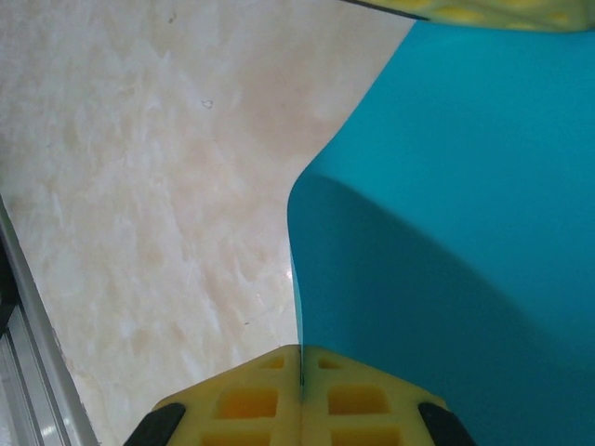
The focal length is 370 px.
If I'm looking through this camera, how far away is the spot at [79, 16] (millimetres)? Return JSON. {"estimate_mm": 240}
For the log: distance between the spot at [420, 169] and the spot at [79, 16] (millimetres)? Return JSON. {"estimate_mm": 261}
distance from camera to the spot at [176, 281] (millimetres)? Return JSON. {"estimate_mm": 162}
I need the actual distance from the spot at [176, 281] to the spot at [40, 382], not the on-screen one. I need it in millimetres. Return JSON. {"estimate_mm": 152}
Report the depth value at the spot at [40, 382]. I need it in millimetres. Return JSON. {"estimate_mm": 232}
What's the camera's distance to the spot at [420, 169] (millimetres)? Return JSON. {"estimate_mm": 93}
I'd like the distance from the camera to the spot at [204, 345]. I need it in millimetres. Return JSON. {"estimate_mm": 149}
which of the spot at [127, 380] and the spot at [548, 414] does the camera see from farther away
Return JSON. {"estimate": "spot at [127, 380]"}
